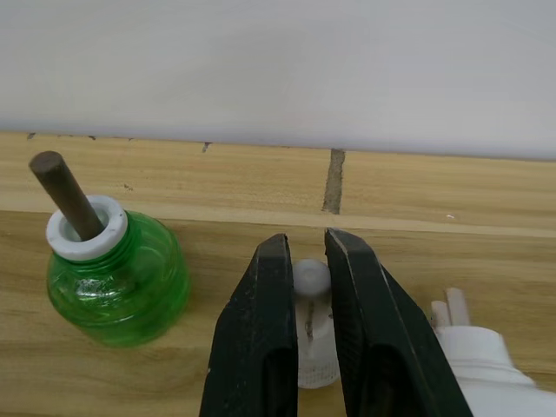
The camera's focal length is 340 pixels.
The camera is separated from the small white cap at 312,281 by 9 cm.
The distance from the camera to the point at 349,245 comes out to 9 cm.
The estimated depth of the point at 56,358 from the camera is 14 cm.
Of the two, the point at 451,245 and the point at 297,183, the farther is the point at 297,183.
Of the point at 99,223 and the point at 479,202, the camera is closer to the point at 99,223.
